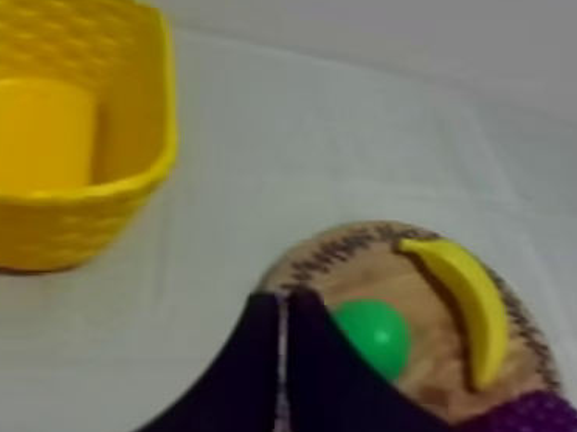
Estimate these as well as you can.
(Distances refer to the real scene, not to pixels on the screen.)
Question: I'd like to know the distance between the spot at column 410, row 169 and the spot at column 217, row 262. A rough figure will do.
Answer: Approximately 0.29 m.

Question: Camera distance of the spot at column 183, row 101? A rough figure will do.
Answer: Approximately 0.61 m.

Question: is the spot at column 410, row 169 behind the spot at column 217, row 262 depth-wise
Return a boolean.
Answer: True

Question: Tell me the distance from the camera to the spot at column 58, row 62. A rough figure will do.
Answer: Approximately 0.52 m.

